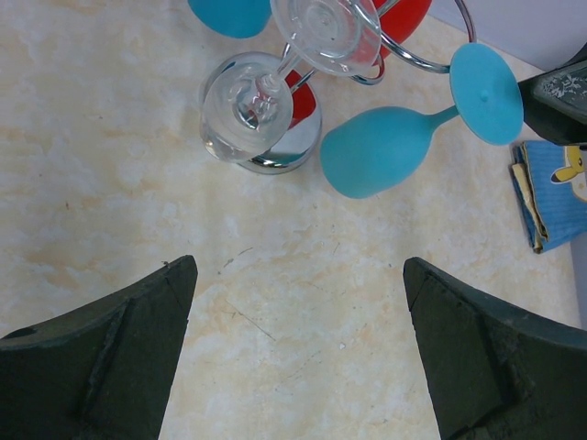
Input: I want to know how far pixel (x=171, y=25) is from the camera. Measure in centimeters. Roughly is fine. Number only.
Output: 39
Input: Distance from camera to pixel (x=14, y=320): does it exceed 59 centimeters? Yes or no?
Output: no
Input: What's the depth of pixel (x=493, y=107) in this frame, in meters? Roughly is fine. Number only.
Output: 0.25
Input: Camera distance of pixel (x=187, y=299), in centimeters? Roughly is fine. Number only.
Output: 14
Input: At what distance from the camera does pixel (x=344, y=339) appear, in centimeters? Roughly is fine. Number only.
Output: 44
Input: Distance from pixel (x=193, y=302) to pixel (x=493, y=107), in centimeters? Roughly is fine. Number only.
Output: 31
